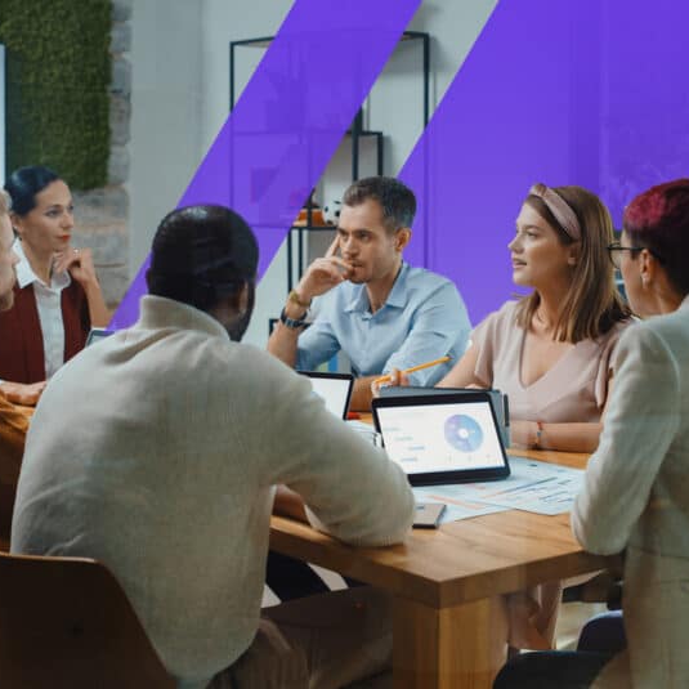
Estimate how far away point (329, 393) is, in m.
2.188
